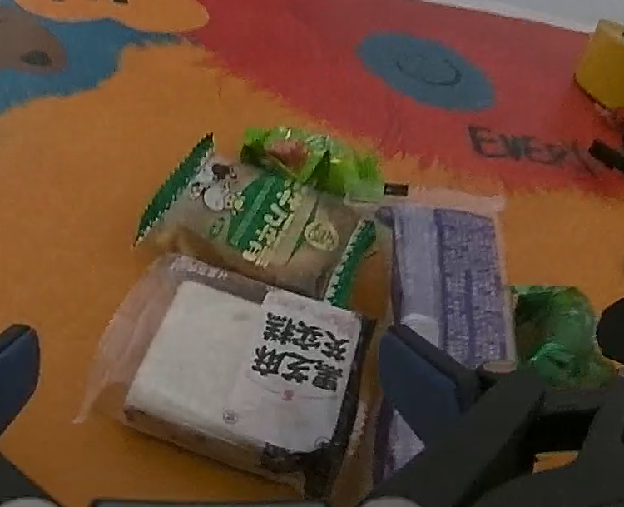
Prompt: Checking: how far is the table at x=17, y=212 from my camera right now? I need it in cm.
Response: Around 21.3cm.

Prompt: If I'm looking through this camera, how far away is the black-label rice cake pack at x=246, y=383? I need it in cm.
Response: Around 16.7cm.

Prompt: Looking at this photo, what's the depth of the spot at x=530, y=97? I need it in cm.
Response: Around 40.3cm.

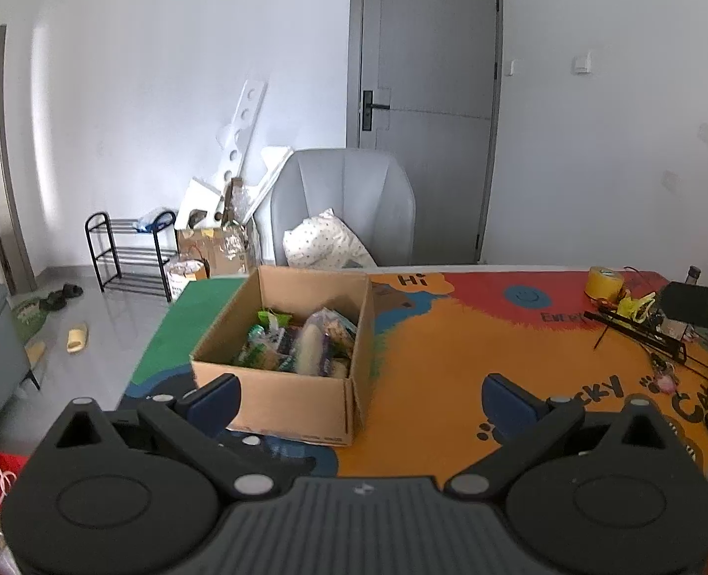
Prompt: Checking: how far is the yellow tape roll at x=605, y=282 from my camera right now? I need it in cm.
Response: Around 61.0cm.

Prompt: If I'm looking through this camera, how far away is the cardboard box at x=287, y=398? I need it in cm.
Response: Around 31.9cm.

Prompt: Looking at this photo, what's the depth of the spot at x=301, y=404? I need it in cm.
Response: Around 32.0cm.

